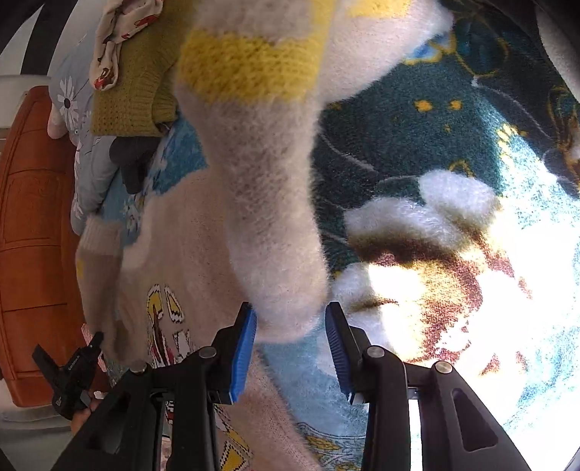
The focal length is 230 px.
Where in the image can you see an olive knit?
[126, 98]

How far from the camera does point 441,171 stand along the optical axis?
100 mm

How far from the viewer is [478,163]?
8.7 centimetres

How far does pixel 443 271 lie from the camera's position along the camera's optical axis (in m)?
0.10

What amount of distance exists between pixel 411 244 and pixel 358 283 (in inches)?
1.45

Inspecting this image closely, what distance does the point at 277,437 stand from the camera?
0.15m

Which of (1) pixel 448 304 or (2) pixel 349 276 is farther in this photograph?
(2) pixel 349 276

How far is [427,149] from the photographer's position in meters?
0.10

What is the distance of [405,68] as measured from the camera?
0.347ft

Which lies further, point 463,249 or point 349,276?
point 349,276

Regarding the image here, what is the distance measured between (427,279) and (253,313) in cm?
9.3

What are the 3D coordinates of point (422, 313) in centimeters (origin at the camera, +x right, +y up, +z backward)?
(7.0, -4.0, -10.4)

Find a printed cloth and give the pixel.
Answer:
[123, 29]

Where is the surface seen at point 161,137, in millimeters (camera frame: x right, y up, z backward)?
(-186, 145, -281)

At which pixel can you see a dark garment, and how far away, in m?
(134,162), 0.280 m

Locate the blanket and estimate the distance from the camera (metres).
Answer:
(480, 311), 0.085 metres

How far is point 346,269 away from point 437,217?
0.195ft

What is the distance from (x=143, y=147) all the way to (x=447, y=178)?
1.152ft

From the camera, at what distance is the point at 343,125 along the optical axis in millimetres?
133

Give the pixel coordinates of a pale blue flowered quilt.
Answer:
[88,166]

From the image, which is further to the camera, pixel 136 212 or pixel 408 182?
pixel 136 212

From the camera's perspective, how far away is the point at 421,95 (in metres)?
0.10

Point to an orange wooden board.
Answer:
[27, 235]
